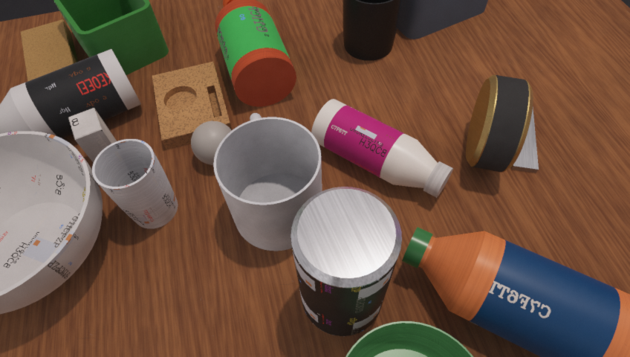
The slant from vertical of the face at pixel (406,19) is 0 degrees.
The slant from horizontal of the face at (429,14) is 90 degrees.
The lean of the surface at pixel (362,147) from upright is 41 degrees.
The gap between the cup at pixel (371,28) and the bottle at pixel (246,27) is 0.07 meters.
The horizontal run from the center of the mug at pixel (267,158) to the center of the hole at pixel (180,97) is 0.17 meters.
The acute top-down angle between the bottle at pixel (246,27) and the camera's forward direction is 16 degrees.
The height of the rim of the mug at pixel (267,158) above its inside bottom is 0.08 meters.
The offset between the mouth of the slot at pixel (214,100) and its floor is 0.01 meters.
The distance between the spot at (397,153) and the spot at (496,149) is 0.08 meters.
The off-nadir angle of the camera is 33 degrees.
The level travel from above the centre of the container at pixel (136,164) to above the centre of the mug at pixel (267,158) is 0.12 meters.
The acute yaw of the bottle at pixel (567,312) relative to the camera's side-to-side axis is 29 degrees.
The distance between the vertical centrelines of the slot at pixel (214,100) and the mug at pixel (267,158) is 0.14 meters.
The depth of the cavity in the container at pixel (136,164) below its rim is 0.07 meters.
